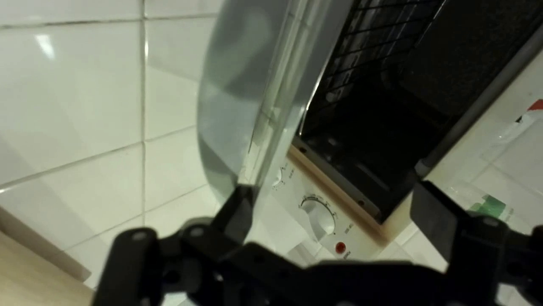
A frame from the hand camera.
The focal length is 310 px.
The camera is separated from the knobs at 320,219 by 30 cm.
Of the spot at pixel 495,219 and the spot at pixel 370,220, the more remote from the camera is the spot at pixel 370,220.
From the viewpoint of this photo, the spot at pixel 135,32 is 21 cm away.
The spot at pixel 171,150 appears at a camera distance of 31 cm.
